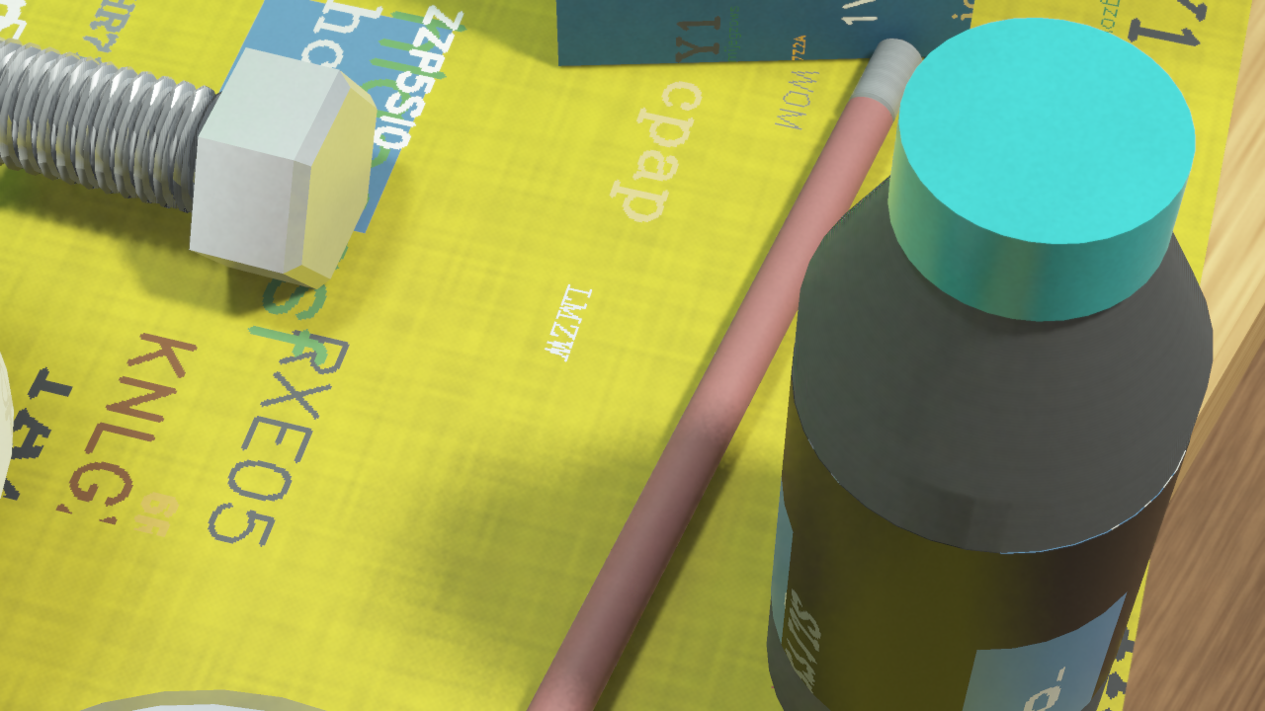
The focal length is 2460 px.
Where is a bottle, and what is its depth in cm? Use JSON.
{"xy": [991, 386], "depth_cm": 25.8}
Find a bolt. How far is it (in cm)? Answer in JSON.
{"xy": [204, 149], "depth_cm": 35.5}
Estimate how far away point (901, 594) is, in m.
0.29
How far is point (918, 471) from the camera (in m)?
0.27
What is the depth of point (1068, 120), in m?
0.25
